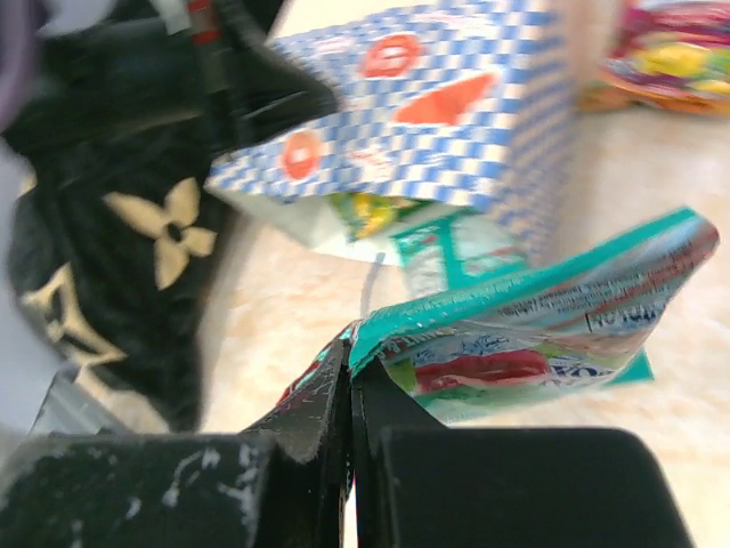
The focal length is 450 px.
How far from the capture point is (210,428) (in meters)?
0.577

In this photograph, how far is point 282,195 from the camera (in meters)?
0.388

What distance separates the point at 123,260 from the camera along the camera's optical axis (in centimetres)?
54.9

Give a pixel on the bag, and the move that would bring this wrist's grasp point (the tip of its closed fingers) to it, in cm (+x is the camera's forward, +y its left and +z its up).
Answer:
(434, 114), offset (15.5, -5.0, 13.1)

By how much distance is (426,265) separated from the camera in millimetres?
427

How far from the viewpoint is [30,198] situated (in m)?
0.561

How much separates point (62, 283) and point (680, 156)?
670mm

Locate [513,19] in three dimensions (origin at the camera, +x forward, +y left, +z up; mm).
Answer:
(294, -98, 172)

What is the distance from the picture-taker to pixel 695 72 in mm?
354

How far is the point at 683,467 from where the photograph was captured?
319 millimetres

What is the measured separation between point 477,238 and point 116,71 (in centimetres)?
30.4

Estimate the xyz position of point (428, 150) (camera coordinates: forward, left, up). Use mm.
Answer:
(300, -42, 85)

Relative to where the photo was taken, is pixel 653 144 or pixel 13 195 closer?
pixel 653 144

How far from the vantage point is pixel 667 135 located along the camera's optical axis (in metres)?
0.382

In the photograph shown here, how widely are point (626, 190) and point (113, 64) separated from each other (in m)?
0.397

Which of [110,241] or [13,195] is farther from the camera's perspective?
[13,195]

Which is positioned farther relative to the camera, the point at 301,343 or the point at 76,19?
the point at 76,19

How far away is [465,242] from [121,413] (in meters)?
0.603
